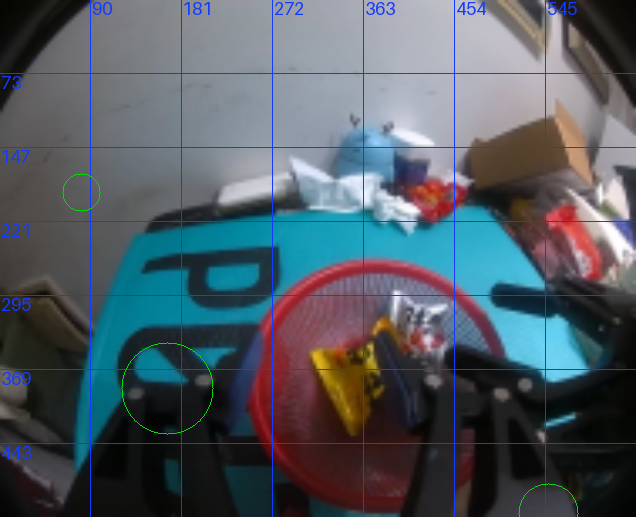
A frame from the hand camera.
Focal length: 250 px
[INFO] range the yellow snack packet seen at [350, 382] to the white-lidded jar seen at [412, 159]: 0.322 meters
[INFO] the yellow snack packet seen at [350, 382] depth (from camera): 0.156 meters
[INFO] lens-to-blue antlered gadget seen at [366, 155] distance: 0.302 meters
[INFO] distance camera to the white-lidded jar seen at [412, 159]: 0.326 meters
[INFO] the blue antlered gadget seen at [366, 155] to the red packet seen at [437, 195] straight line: 0.131 meters
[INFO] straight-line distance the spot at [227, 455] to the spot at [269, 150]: 0.376 meters
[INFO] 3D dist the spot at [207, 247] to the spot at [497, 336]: 0.309 meters
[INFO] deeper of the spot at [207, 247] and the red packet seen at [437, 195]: the red packet seen at [437, 195]
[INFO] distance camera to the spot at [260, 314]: 0.219 meters
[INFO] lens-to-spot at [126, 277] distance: 0.235 meters
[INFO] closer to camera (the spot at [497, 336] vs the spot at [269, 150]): the spot at [497, 336]
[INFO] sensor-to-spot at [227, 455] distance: 0.132 meters
